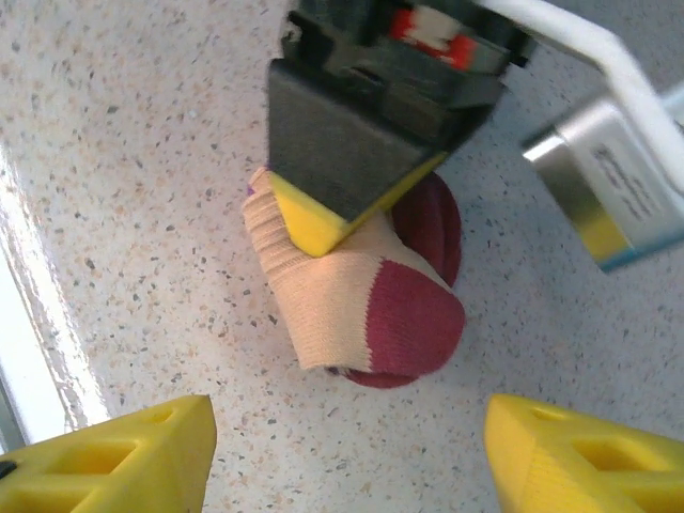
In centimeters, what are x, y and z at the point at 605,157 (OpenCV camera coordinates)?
(6.1, -2.4, 9.7)

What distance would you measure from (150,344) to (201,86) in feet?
0.418

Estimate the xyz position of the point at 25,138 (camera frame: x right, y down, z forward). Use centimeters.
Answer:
(-14.3, -5.5, 18.6)

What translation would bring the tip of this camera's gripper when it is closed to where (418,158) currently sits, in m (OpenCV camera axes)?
(0.020, -0.064, 0.028)

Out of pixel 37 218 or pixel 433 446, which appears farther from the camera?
pixel 433 446

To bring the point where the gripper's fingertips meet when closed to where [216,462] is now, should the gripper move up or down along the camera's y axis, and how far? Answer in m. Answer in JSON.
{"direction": "down", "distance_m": 0.058}

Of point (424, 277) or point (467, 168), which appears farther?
point (467, 168)

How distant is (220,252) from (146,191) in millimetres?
44

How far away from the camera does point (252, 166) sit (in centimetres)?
20.8

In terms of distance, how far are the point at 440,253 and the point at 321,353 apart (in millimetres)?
86

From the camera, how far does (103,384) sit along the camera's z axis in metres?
0.184

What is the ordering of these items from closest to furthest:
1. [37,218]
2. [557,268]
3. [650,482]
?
[650,482]
[37,218]
[557,268]

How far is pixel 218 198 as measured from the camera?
0.203m

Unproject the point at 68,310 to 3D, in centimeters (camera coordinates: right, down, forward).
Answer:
(-12.2, 2.2, 18.4)

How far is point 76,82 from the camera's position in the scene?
7.60 inches

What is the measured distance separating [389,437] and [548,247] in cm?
14.1

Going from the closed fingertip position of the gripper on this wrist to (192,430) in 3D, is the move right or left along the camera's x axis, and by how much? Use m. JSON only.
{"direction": "left", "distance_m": 0.031}

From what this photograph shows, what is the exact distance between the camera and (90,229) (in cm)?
18.9

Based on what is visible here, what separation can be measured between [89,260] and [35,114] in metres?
0.071

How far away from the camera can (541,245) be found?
0.243 metres

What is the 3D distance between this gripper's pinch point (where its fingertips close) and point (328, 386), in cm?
11.8

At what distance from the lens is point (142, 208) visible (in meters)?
0.195

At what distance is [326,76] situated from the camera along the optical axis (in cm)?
13.3

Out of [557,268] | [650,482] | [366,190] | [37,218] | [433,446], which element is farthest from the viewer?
[557,268]

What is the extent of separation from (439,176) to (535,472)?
171mm

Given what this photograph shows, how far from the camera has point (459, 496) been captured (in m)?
0.217

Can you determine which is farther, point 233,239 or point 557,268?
point 557,268
